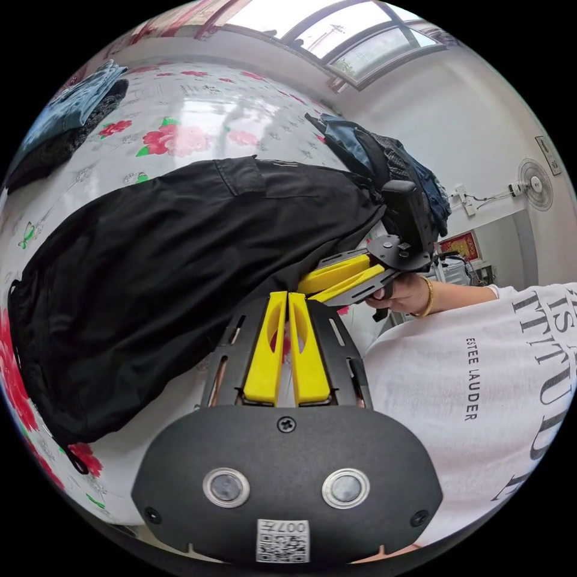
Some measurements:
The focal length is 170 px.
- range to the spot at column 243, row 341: 3.2 in.
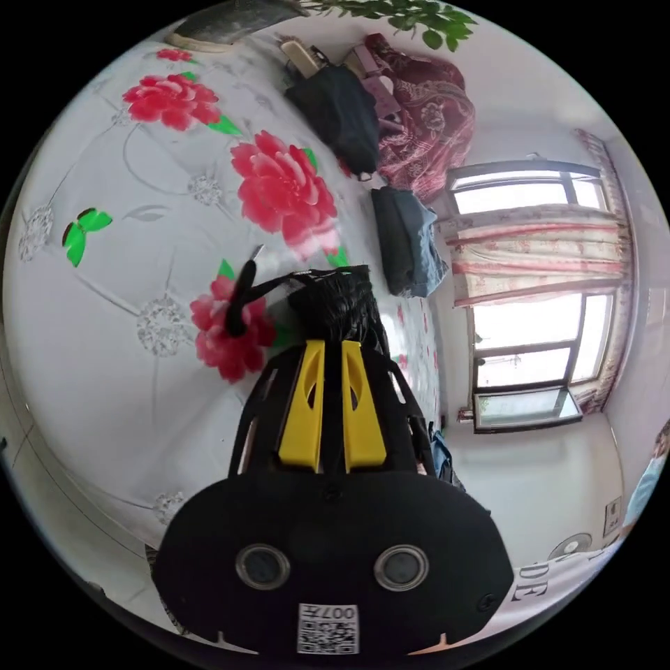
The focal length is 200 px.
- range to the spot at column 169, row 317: 4.0 in.
